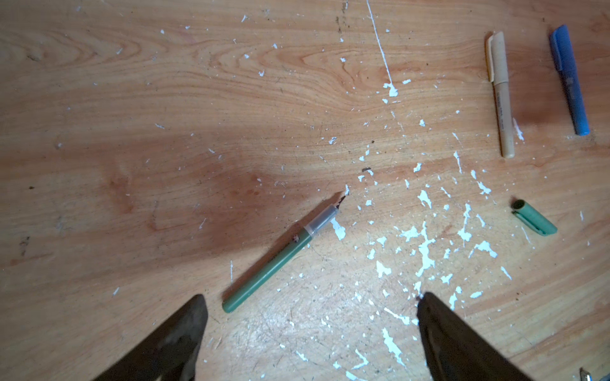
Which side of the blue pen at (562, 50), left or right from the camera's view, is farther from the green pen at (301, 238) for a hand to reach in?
right
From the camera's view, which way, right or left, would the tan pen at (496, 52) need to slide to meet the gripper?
left
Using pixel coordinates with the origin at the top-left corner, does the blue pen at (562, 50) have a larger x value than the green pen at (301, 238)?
yes
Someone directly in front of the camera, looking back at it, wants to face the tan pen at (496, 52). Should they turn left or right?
left
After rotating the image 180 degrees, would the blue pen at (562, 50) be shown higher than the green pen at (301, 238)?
no
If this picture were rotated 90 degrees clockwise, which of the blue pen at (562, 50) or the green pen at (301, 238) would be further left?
the green pen
